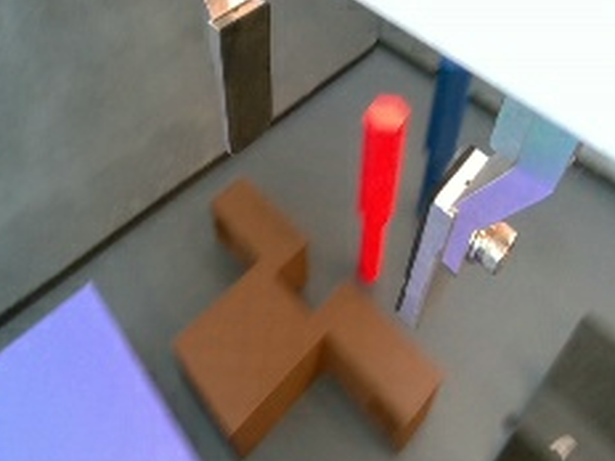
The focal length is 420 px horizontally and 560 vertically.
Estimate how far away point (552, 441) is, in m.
0.233
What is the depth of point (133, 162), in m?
0.324
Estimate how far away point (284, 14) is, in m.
0.387
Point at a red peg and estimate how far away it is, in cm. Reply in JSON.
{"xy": [385, 123], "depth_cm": 22.1}
